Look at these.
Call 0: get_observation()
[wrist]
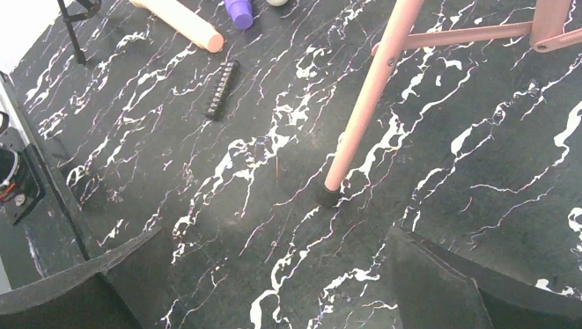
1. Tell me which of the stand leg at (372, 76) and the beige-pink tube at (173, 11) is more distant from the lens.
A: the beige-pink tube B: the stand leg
A
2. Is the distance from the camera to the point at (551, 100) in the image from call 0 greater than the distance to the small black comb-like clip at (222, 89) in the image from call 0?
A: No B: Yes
A
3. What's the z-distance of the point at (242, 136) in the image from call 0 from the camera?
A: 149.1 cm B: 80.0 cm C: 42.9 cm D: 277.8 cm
C
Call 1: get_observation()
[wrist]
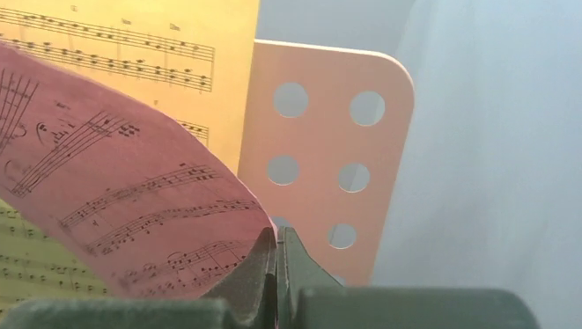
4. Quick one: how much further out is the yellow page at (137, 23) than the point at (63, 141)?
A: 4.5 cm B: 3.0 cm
A
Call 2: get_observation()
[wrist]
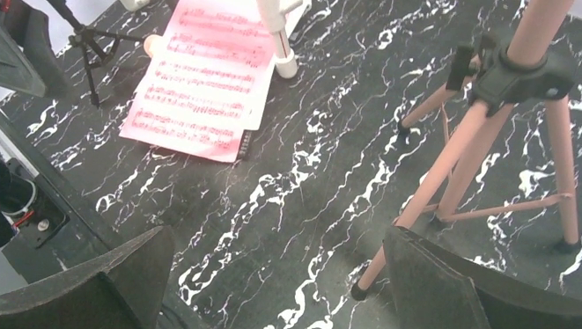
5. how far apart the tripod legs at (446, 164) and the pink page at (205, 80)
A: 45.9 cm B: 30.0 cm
A
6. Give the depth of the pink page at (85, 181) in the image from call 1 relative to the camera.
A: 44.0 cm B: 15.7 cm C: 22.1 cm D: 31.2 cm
B
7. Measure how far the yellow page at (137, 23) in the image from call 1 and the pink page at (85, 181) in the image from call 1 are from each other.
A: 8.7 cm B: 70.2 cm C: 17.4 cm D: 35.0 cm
A
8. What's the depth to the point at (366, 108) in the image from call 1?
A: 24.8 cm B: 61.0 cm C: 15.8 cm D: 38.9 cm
A
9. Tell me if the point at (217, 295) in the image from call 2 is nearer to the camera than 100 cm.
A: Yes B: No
A
